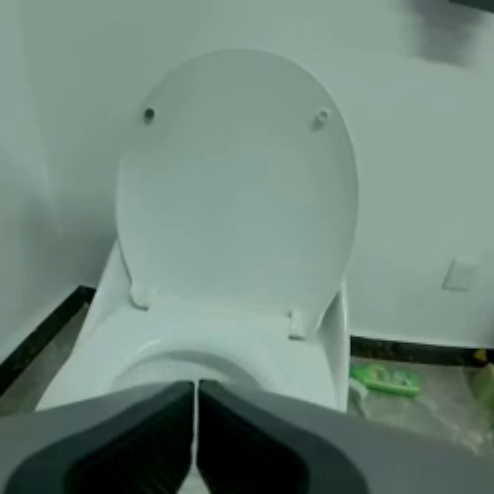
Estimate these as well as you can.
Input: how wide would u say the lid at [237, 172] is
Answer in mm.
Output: Probably around 357 mm.
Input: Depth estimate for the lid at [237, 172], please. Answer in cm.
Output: That's 42.4 cm.
